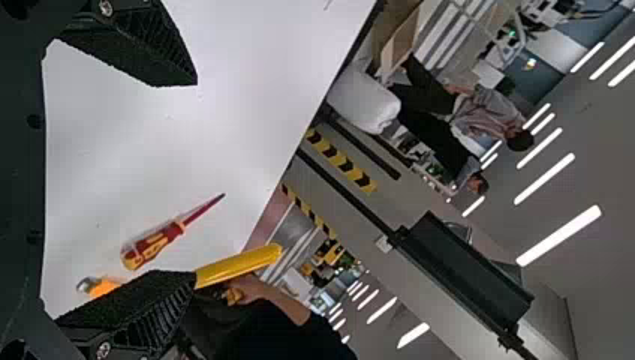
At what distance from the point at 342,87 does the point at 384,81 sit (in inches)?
21.60

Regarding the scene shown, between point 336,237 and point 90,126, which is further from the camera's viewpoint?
point 336,237

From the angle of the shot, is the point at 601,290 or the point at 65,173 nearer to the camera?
the point at 65,173

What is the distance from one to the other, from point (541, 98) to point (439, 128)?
9329mm

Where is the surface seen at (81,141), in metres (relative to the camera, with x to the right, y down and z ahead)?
(-0.218, -0.034, 0.297)

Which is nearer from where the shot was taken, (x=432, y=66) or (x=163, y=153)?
(x=163, y=153)

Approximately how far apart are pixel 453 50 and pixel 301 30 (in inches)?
236.81

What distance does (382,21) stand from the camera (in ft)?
7.89

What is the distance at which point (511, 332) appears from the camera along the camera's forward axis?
5.609 feet

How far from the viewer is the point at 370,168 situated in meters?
2.80

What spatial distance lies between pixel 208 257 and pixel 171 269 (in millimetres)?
139

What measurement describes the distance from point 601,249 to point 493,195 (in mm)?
4862

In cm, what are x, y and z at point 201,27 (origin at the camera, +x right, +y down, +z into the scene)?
(-11.2, -14.5, 31.1)

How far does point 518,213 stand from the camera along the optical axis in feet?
17.88

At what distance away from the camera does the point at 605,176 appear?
4.01 meters

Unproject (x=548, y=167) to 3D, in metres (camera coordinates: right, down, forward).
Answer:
(4.308, -0.210, 6.001)

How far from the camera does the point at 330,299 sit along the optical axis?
10792mm

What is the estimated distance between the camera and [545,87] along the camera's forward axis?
1016.9 cm

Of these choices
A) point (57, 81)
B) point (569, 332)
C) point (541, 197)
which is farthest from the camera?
point (541, 197)

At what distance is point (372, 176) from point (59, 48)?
104.12 inches

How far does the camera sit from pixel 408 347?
512.8 centimetres

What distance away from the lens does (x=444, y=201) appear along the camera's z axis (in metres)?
2.79

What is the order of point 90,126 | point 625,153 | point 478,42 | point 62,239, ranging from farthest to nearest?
point 478,42, point 625,153, point 62,239, point 90,126
